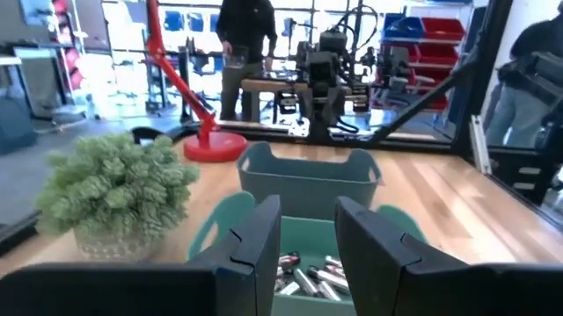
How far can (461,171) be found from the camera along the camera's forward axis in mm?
659

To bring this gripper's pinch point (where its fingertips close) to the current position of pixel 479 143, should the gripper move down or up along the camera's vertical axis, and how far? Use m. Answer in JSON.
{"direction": "up", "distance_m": 0.063}

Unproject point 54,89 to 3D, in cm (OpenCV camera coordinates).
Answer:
(-275.9, -86.0, 338.8)

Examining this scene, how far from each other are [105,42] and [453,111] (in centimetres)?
422.6

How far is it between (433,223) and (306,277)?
26.3cm

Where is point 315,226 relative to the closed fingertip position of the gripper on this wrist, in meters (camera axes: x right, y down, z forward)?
(0.026, 0.058, 0.225)

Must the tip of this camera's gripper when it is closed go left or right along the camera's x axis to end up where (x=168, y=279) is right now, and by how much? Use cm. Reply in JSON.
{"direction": "left", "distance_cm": 2.5}

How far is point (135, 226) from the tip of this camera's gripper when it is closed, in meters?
0.256

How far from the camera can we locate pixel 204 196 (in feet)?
1.703

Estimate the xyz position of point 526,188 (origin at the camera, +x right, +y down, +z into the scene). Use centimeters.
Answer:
(61.5, 6.9, 71.6)

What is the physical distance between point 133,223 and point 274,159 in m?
0.271

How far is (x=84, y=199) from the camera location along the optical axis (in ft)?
0.909

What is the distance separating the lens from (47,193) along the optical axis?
11.23 inches

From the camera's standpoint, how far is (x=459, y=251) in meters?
0.382

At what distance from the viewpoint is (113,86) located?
12.916 ft

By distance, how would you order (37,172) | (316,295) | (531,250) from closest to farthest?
(316,295) < (531,250) < (37,172)

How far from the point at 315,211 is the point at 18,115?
133.14 inches

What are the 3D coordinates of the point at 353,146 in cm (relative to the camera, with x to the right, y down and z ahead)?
(19.2, -4.2, 79.5)

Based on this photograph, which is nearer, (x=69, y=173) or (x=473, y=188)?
(x=69, y=173)

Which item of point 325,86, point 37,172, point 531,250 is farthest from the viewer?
point 37,172

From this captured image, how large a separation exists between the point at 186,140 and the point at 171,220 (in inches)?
16.55

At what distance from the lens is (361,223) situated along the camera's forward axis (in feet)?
0.263

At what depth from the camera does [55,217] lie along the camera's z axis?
0.272 metres

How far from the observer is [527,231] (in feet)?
1.445

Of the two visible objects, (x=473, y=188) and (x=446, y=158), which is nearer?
(x=473, y=188)

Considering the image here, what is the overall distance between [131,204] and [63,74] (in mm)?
4184

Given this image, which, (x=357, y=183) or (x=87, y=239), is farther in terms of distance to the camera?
(x=357, y=183)
